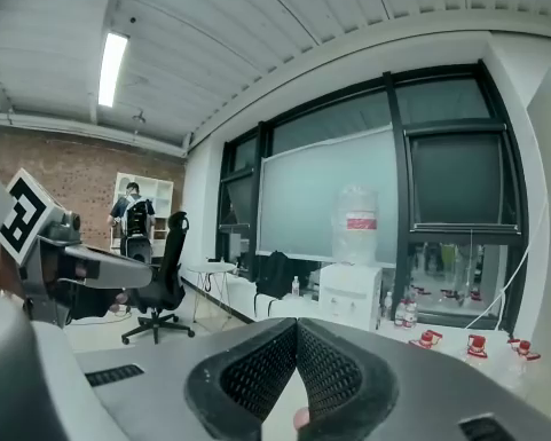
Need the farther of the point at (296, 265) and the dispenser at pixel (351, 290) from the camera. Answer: point at (296, 265)
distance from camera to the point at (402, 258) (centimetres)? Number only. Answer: 103.7
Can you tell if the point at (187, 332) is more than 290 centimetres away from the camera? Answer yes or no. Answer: No
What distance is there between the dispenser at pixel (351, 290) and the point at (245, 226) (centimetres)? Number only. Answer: 178.6
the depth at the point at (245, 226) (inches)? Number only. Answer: 93.0
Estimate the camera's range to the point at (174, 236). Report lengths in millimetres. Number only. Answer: 1320
